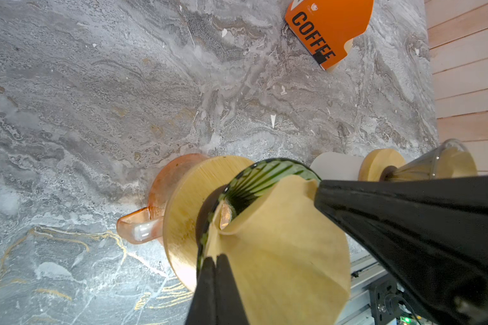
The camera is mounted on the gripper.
the box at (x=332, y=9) side relative to gripper (left/right) - right
in-hand camera vertical offset from the gripper's centerline to the dripper - up: 1.7 cm
claw tip to the carafe distance - 15.1 cm
